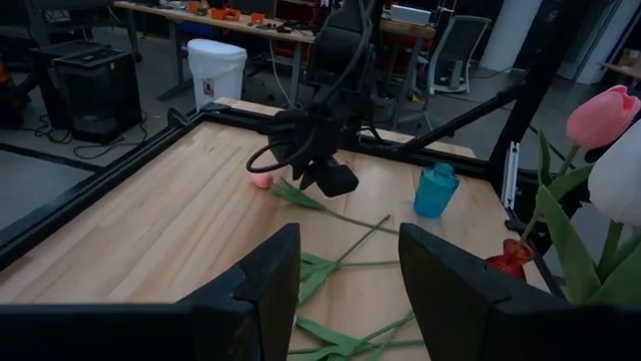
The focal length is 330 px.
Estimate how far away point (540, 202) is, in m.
0.179
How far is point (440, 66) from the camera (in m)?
2.895
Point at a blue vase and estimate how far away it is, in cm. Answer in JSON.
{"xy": [439, 179], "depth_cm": 57.1}
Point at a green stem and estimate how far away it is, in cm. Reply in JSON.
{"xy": [375, 229], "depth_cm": 55.5}
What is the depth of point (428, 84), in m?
2.922
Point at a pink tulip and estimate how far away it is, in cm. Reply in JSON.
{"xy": [599, 120], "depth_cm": 24.5}
